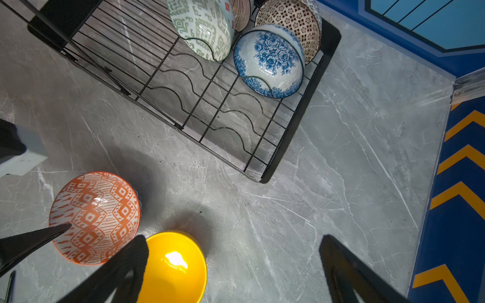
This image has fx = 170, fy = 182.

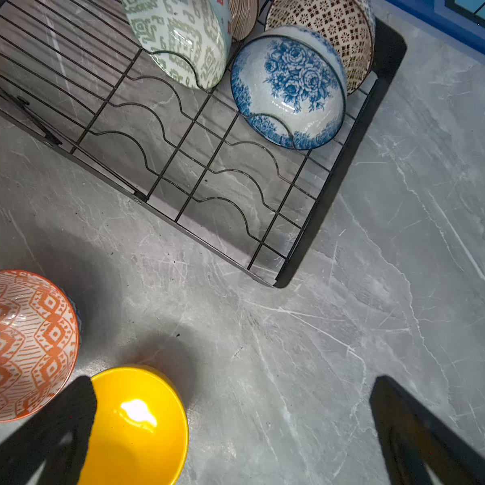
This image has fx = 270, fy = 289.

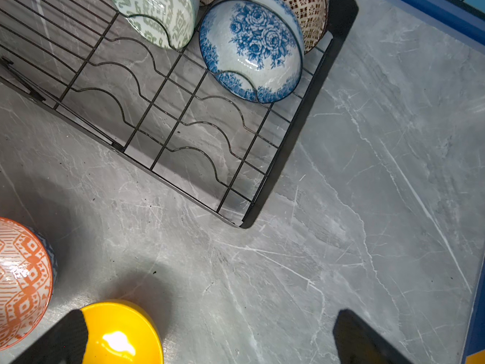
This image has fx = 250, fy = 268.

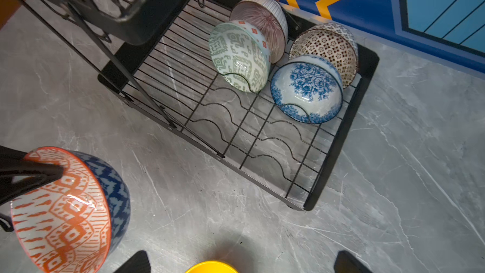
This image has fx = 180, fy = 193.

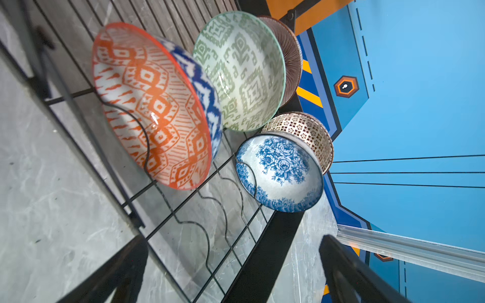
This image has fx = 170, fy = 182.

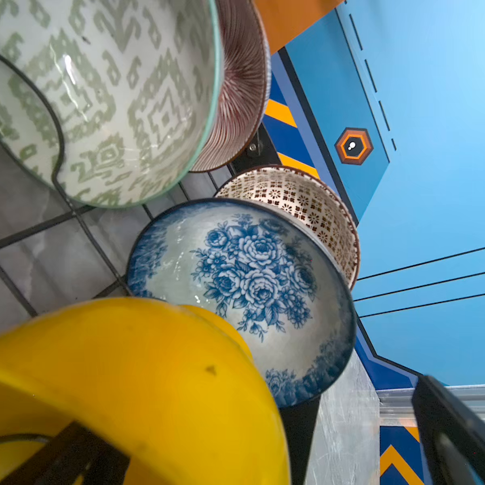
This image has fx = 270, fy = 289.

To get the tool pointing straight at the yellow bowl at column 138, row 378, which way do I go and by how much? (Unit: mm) left by 32, up by 32
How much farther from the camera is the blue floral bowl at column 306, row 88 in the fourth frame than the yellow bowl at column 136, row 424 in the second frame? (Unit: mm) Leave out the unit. 63
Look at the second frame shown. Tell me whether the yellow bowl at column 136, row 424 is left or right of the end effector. left
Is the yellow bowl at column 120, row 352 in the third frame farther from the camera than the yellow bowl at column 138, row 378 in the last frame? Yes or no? Yes
